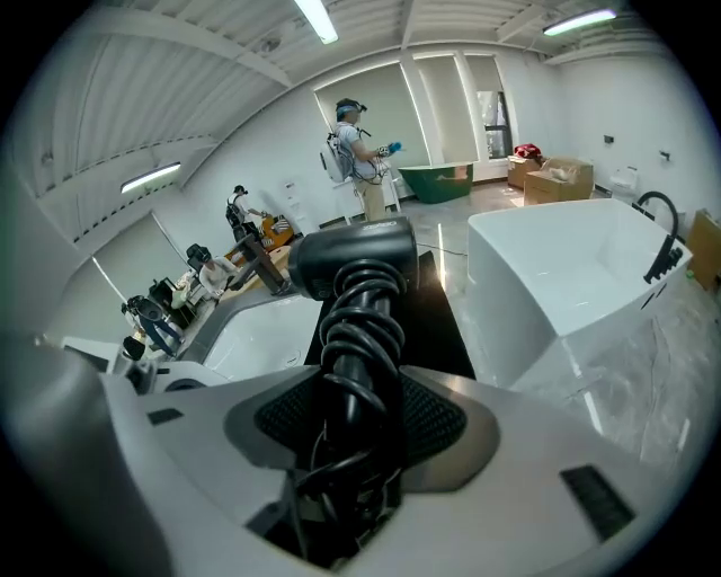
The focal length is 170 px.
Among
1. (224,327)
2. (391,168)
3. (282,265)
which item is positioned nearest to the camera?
(224,327)

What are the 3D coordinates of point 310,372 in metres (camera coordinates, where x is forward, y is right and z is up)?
(0.093, -0.030, -0.053)

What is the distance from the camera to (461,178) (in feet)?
7.63

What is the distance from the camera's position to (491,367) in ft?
2.31

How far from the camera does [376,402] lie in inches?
3.41

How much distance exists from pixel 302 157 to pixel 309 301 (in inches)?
134.72

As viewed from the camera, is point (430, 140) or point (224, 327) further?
point (430, 140)

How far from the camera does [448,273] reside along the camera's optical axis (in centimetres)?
135.7

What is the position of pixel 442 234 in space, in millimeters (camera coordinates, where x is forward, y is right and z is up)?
(1826, 954, 576)

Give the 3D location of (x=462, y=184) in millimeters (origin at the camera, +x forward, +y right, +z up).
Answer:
(2391, 1741, 1710)

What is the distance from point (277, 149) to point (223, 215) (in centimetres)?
208.6

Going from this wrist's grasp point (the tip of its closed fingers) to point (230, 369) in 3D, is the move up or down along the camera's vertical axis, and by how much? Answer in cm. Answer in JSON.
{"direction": "down", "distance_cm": 19.6}

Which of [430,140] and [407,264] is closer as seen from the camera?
[407,264]

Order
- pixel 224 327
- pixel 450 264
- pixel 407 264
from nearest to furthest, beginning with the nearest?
pixel 407 264 → pixel 224 327 → pixel 450 264

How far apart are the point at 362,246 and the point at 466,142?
3985 mm

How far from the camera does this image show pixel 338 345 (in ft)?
0.32

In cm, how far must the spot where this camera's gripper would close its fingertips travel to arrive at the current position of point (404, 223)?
11.9

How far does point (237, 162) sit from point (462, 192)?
173.84 inches

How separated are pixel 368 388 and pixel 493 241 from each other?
0.78 meters

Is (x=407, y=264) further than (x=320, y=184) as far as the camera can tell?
No

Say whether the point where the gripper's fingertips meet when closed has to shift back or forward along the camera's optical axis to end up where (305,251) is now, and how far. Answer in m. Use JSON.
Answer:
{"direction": "forward", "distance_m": 0.038}

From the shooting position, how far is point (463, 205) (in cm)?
223.7

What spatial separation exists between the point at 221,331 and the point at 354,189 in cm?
291.0

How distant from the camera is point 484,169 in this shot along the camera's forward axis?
253.8 cm

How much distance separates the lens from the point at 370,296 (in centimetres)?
12.0

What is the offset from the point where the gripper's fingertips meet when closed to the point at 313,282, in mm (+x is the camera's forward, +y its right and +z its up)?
(40, -34, 55)

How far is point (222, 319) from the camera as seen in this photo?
0.51 m
